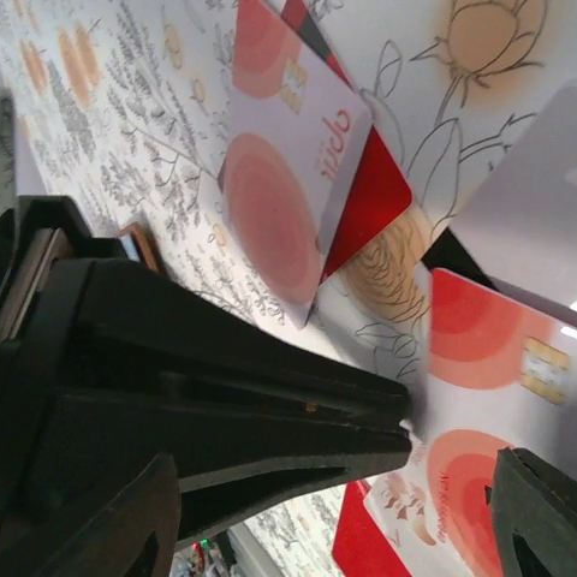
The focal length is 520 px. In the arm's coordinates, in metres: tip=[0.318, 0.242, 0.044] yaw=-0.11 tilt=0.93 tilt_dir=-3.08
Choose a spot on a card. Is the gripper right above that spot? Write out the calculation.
Card: pixel (297, 113)
Going straight down, the gripper lands at: (468, 396)
Offset right in the picture ≈ -0.060 m
Offset up in the picture ≈ 0.049 m
Picture right, in the arm's axes = (cos(yaw), sin(yaw)) = (cos(-0.11), sin(-0.11)) = (0.994, -0.110)
Picture up, in the arm's axes = (-sin(yaw), cos(yaw)) = (0.110, 0.994)
Move = offset right · picture right + offset up · picture up = -0.060 · (0.994, -0.110) + 0.049 · (0.110, 0.994) = (-0.054, 0.055) m
Goal = tip + move = (0.318, 0.242) + (-0.054, 0.055) = (0.264, 0.297) m
Distance to move = √((-0.054)² + 0.055²) = 0.077 m
Lined up (within 0.02 m)? 0.077 ≥ 0.02, so no
